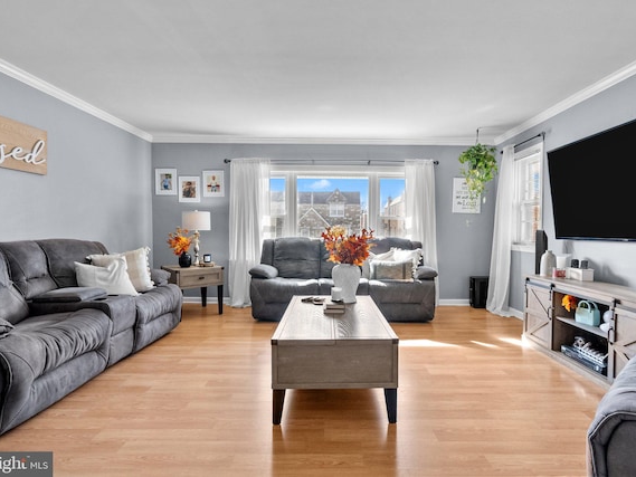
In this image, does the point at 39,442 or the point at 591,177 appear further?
the point at 591,177

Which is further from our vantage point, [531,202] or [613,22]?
[531,202]

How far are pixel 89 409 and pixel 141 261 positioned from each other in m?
1.82

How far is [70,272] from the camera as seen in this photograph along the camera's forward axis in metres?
3.57

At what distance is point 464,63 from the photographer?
2978 millimetres

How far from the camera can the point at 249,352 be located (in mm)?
3521

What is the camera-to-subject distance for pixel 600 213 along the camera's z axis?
3101mm

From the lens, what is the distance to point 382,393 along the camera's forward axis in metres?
2.62

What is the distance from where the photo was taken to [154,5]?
2309mm

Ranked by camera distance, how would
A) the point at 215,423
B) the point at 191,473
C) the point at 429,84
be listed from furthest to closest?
the point at 429,84
the point at 215,423
the point at 191,473

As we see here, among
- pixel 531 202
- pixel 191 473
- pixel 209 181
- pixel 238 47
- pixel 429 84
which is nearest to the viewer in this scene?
pixel 191 473

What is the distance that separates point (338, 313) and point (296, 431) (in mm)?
906

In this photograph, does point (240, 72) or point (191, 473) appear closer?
point (191, 473)

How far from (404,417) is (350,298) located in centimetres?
110

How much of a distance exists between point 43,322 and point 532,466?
10.3ft

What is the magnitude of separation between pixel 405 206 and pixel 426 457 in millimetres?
4121

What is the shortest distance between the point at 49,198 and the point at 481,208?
206 inches

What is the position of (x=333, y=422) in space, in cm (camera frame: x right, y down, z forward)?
(9, 106, 223)

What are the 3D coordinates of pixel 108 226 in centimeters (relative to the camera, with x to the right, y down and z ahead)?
(-251, -15, 477)

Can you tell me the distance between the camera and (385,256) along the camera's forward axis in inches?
199

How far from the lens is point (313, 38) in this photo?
8.69 ft

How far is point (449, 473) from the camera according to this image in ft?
5.78

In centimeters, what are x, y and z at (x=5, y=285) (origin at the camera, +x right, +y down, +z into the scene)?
(-227, 34, 291)
